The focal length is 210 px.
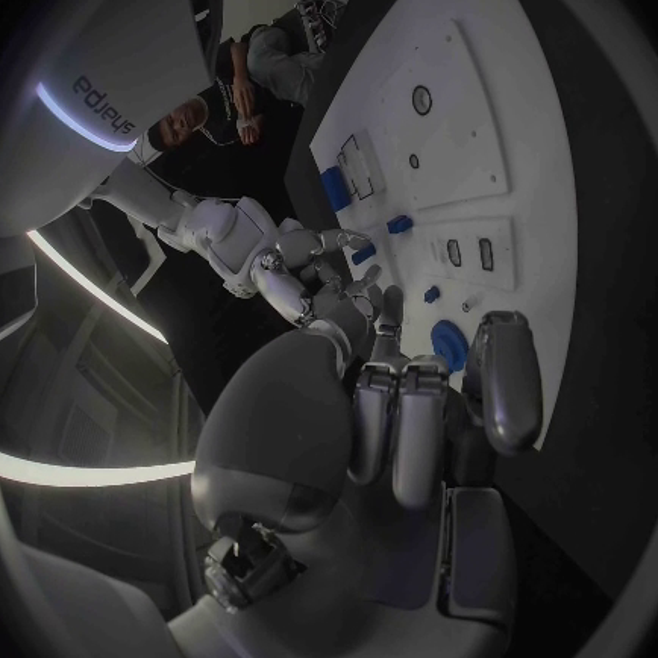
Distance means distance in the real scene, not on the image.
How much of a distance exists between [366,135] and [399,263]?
0.146m

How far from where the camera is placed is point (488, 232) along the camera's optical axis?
0.425 feet

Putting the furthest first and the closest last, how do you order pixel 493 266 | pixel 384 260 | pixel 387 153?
pixel 384 260, pixel 387 153, pixel 493 266

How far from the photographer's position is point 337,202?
311 millimetres

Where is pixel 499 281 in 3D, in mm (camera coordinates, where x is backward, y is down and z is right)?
(-138, -34, 146)

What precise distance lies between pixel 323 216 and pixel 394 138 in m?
0.313

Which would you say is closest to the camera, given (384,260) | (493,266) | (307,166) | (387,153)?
(493,266)

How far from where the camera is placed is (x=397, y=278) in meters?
0.290

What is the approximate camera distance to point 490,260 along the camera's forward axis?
0.456ft

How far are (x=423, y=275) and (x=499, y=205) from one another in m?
0.128

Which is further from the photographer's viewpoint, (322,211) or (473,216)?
(322,211)

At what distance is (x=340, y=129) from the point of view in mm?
248

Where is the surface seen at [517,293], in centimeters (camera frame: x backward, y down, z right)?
(-13.0, -2.6, 16.2)

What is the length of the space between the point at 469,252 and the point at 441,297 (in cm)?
7.6

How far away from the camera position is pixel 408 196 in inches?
8.04

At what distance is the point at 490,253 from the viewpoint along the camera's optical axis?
137mm

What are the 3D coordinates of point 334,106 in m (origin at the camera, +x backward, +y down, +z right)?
(-0.229, -0.255, 0.005)

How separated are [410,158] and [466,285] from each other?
12.0cm

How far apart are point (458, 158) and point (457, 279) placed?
0.103 m

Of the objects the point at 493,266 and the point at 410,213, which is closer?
the point at 493,266

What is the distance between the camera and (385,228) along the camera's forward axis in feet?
0.894

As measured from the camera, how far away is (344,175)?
0.298 metres

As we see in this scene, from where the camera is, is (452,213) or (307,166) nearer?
(452,213)
